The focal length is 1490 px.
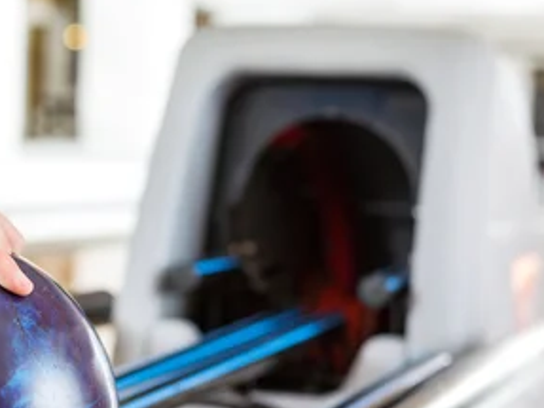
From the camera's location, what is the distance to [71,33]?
15.7m

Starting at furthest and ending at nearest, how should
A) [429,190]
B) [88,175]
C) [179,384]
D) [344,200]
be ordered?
[88,175] > [344,200] > [429,190] > [179,384]

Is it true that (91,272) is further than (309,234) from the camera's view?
Yes

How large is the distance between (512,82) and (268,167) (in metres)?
0.42

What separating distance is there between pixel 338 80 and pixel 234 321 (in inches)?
16.6

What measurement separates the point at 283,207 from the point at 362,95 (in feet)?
1.06

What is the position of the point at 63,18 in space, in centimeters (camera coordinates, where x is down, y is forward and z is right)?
(-195, 1566, -219)

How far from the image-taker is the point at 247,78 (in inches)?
92.1

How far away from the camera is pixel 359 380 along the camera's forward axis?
6.81 feet

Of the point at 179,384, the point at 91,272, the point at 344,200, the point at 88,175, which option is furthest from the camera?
the point at 88,175

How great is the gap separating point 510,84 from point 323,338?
50 centimetres

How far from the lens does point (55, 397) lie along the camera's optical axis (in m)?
1.00

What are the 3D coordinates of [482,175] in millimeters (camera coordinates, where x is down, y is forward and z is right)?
(-40, 2153, 300)

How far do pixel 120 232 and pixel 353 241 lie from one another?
24.6 ft

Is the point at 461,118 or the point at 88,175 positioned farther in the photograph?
the point at 88,175

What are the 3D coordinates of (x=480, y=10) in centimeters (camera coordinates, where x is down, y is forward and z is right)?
(-228, 1791, 246)

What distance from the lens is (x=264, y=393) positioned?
2.19m

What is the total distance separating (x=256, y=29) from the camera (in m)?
2.25

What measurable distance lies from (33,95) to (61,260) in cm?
815

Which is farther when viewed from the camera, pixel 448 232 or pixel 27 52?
pixel 27 52

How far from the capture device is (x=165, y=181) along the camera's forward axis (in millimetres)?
2251

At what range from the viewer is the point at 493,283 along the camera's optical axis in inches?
88.2

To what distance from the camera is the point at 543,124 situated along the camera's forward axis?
67.5ft
